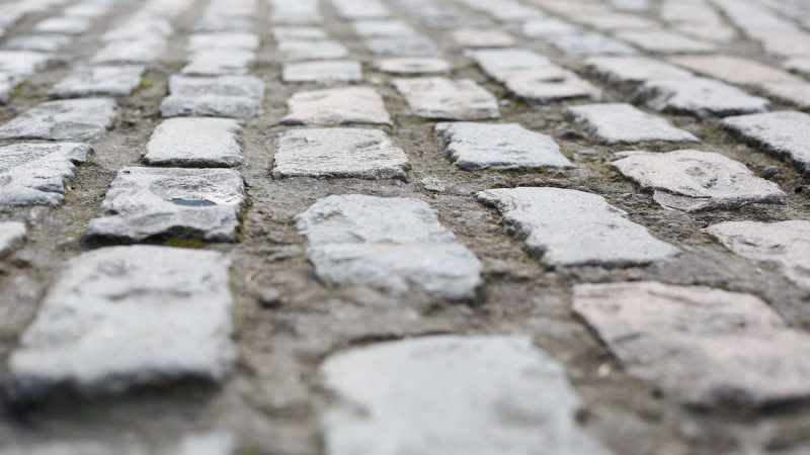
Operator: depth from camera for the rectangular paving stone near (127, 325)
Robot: The depth is 64.7 centimeters.
